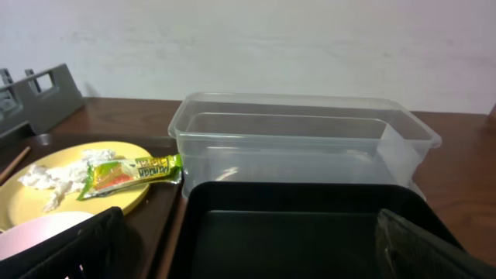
Is the yellow plate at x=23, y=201 left or right of the robot hand?
Answer:
Left
Could you tell me how far to the left or right the snack wrapper is from the fingers? Measure in m.
Answer:
0.171 m left
